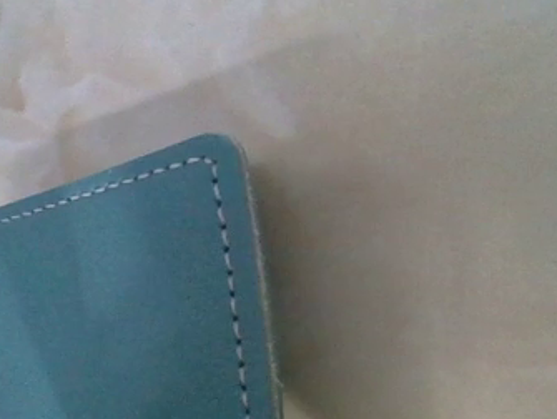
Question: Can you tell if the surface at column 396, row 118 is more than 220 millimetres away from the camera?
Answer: nope

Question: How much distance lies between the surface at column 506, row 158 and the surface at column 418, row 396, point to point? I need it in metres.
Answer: 0.034 metres

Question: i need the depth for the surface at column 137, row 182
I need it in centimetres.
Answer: 9.0 centimetres

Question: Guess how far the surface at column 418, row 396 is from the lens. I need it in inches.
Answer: 3.6 inches

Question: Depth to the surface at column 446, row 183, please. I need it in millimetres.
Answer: 89 millimetres

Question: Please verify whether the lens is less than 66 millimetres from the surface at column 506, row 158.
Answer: nope

